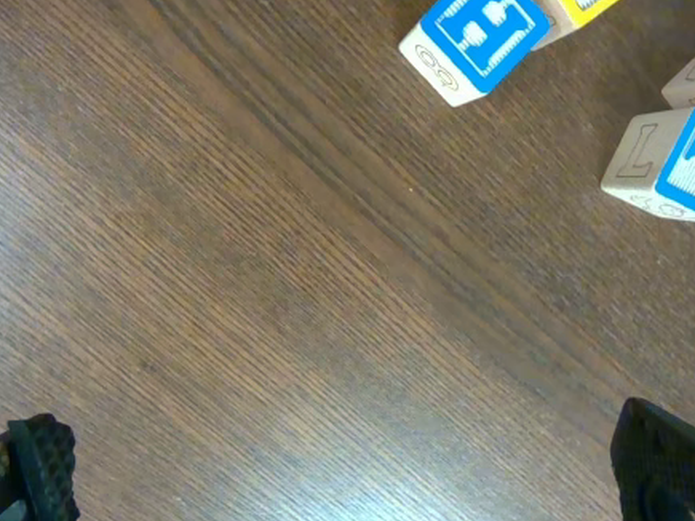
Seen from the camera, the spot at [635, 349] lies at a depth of 21.4 centimeters.
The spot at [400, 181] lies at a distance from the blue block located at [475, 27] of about 5.7 centimeters.
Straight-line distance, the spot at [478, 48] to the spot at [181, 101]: 10.1 centimeters.
